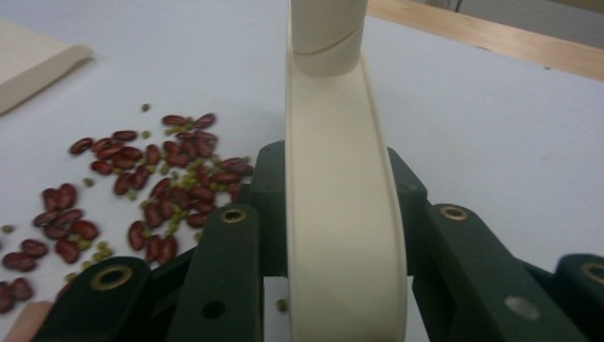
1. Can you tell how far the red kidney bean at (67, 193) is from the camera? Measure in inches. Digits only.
6.6
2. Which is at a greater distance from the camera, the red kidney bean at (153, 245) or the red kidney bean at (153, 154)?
red kidney bean at (153, 154)
